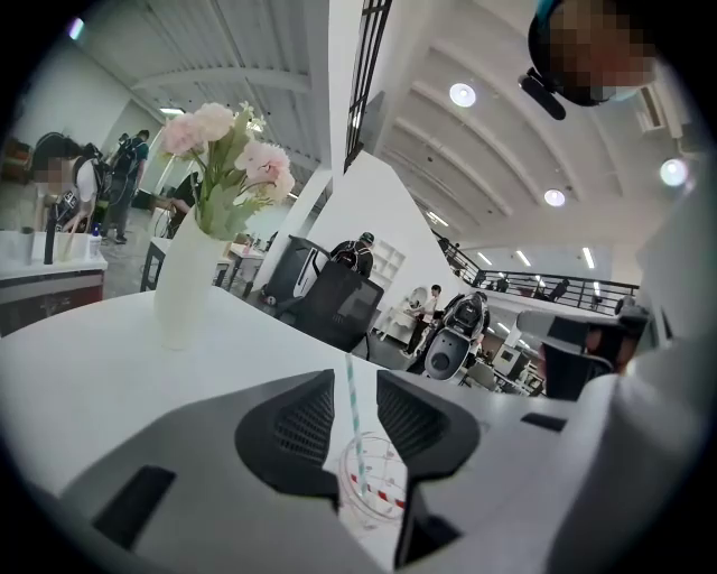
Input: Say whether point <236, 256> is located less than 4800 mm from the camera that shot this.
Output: Yep
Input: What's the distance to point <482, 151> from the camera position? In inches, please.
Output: Approx. 160.2 in
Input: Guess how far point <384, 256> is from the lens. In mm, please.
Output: Approx. 3928 mm
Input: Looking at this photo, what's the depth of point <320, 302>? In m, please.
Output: Approx. 1.187 m
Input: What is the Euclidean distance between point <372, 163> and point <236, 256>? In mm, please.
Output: Approx. 3776 mm
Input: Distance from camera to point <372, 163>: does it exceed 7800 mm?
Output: Nope
